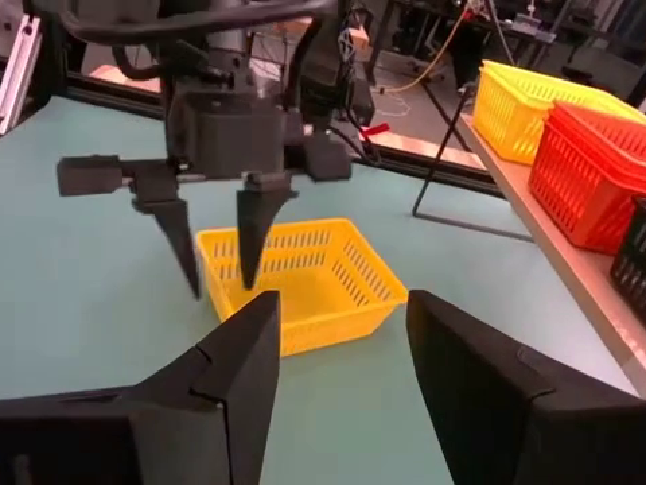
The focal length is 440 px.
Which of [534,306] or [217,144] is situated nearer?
[217,144]

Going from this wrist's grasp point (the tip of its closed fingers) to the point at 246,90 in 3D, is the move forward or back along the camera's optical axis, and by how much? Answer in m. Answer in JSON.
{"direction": "forward", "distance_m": 0.117}

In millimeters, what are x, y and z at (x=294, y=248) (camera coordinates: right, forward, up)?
(-27, 402, -5)

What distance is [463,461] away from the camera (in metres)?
0.080

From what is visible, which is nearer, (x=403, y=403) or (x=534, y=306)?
(x=403, y=403)

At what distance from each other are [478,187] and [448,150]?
0.104m

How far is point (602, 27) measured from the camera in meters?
3.680

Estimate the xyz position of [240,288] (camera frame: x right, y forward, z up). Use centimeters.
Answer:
(-7.3, 38.6, -4.1)

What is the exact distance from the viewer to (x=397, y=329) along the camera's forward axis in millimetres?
409

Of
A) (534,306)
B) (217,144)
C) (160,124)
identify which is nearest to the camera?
(217,144)

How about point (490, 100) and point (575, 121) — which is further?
point (490, 100)

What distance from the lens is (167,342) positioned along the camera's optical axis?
1.104ft

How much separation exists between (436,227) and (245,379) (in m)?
0.531

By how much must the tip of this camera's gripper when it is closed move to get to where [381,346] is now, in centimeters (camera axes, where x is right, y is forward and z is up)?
(4.2, 27.9, -7.4)

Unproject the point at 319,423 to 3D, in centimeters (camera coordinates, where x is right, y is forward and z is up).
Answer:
(-0.2, 31.3, -12.9)

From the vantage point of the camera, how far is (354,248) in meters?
0.406

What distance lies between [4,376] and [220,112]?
23.0 centimetres

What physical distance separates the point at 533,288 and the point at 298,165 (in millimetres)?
363

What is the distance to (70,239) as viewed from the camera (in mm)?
397

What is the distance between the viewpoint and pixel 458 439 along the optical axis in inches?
3.22

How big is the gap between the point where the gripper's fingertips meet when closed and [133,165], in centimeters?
19.5

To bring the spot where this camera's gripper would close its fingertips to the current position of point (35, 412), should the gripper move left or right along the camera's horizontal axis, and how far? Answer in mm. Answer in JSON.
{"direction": "left", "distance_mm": 32}

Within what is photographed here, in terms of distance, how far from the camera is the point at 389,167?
0.662 m

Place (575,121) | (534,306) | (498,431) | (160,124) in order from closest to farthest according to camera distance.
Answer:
1. (498,431)
2. (575,121)
3. (534,306)
4. (160,124)

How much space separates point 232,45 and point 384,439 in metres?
0.276

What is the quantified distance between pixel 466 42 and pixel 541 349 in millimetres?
3534

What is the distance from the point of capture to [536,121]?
1.268ft
